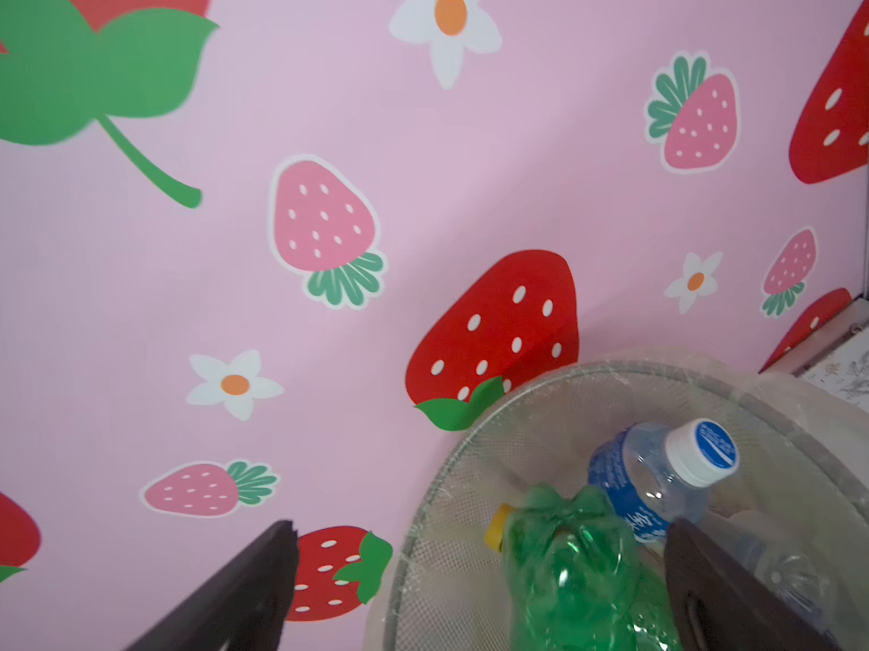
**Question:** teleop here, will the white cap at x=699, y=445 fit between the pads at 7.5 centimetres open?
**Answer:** yes

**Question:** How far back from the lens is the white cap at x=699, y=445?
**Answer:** ~20.4 centimetres

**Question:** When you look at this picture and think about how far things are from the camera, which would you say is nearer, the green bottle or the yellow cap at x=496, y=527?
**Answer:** the green bottle

